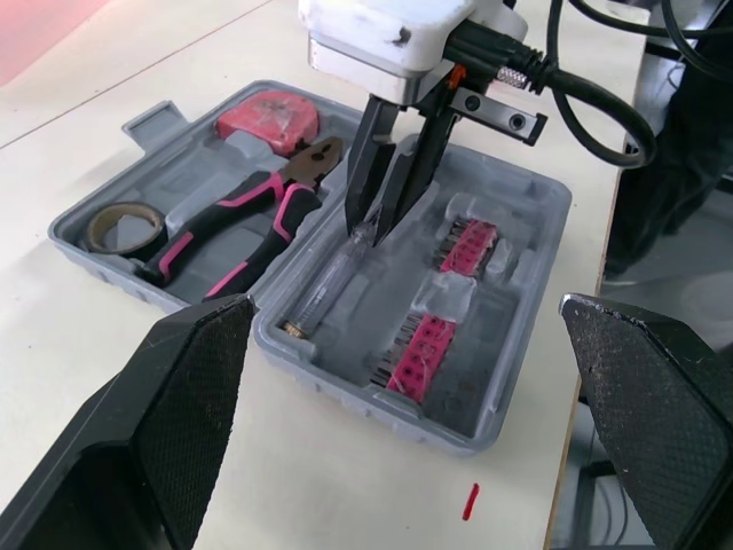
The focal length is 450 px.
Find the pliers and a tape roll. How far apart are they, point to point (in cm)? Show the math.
Pliers: pixel (291, 186), depth ~ 26.9 cm
Tape roll: pixel (110, 214), depth ~ 24.7 cm
Offset across the image ~ 9.9 cm
Depth offset = 26.9 - 24.7 = 2.2 cm
Distance = sqrt(offset across the image**2 + depth offset**2) = sqrt(9.9**2 + 2.2**2) = 10.1 cm
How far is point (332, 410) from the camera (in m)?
0.201
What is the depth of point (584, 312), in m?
0.095
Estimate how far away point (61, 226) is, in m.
0.231
